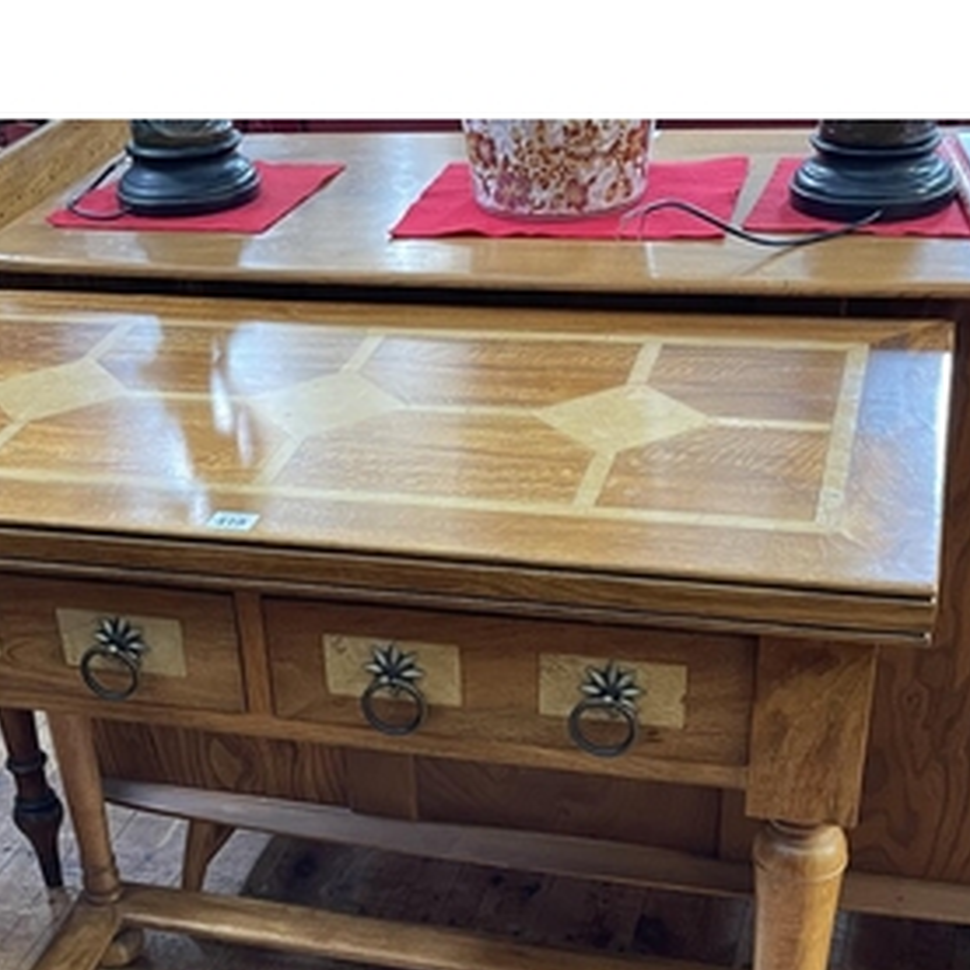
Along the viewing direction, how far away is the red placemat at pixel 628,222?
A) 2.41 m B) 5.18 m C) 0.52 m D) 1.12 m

A

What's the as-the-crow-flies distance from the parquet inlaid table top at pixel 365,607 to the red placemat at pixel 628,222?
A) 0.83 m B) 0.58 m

B

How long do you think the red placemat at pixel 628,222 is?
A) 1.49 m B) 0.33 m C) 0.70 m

B

